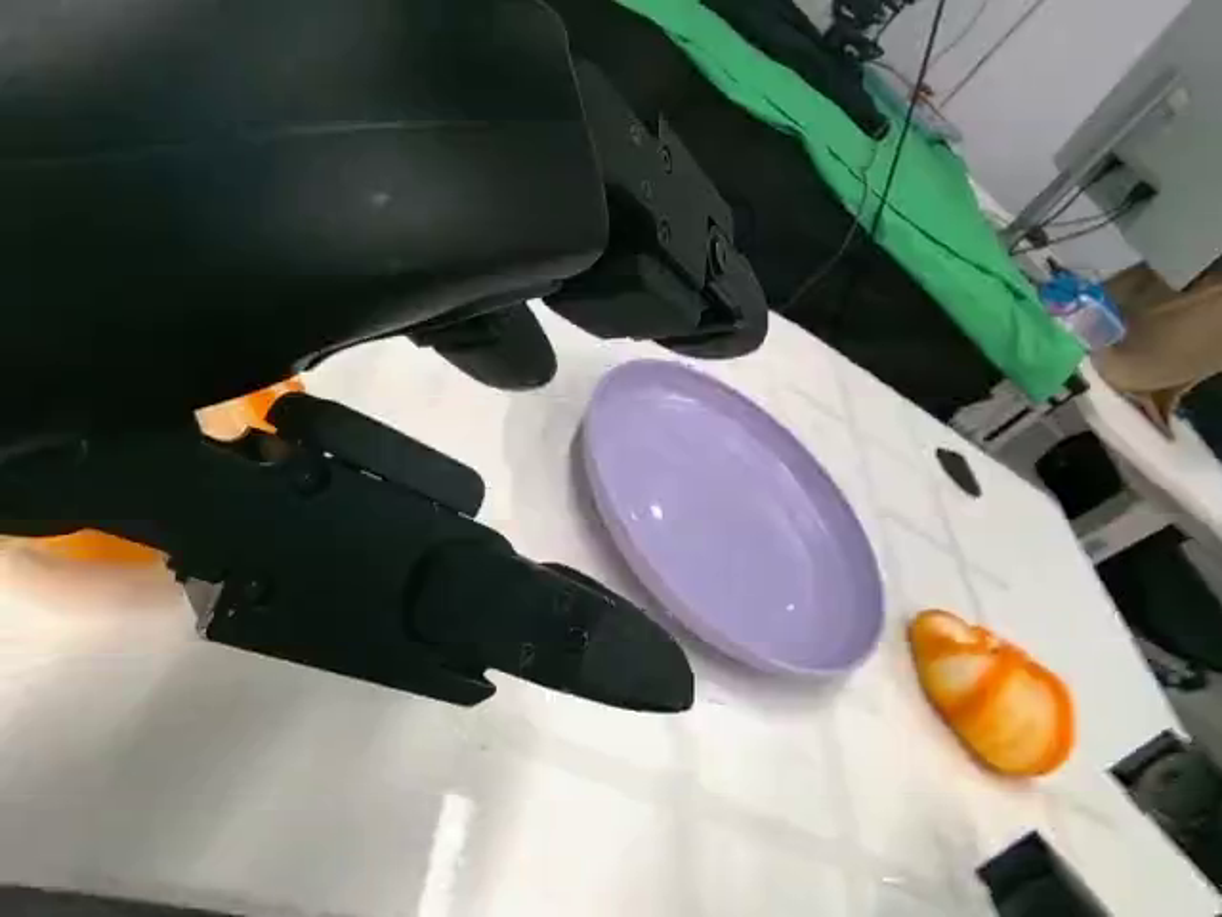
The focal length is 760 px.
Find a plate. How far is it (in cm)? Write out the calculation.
Location: (726, 518)
Opposite edges: (605, 374), (851, 669)
Size in the image = √((851 − 605)² + (669 − 374)²) = 384 px
Actual size ≈ 19.3 cm
Distance from the camera = focal length × actual size / size in the image = 760 × 19.3 / 384 = 38.2 cm
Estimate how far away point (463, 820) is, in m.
0.227
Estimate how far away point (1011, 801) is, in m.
0.404
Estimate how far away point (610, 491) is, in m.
0.339
